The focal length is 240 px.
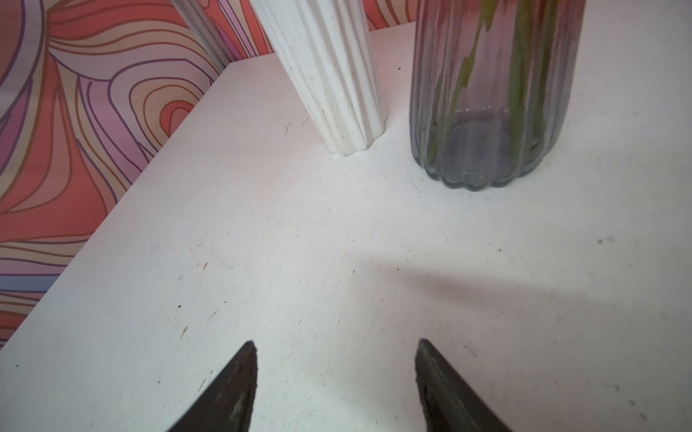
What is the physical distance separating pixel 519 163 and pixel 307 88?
175mm

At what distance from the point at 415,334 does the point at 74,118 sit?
616mm

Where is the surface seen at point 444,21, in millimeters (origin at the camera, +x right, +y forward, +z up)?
(61, 131, 99)

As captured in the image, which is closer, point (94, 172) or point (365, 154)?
point (365, 154)

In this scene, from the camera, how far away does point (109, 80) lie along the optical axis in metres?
0.45

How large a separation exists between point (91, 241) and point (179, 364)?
333mm

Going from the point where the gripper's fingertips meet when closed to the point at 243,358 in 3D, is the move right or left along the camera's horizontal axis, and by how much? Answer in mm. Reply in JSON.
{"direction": "left", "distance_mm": 29}

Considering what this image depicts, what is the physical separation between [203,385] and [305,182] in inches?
7.89

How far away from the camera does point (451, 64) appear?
0.14 m

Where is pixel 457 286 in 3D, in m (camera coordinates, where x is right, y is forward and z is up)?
(0.087, 0.167, -0.046)

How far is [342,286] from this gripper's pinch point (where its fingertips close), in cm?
10.5

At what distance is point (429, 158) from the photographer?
0.19 metres

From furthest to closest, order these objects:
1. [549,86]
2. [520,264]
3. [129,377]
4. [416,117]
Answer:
[129,377] → [416,117] → [520,264] → [549,86]

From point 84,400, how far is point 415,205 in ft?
1.23

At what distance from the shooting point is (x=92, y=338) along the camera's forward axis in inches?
11.25

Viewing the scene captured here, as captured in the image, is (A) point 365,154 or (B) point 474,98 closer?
(B) point 474,98

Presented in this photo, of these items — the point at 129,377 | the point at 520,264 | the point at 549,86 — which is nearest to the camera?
the point at 549,86

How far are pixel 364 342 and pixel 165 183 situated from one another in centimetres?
40.2

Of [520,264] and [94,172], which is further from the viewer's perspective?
[94,172]

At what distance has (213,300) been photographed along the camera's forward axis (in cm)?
24.3

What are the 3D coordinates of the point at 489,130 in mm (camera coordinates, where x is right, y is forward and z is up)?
(96, 146, 49)

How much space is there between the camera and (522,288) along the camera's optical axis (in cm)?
15.3

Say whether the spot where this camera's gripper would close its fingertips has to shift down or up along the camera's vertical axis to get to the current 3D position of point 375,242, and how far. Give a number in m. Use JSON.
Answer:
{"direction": "up", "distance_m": 0.029}

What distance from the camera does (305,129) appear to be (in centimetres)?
32.7

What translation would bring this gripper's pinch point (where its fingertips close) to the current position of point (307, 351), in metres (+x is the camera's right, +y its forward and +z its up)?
(-0.017, 0.090, -0.047)

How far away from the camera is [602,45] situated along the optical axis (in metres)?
0.22

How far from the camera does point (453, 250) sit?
18.0 cm
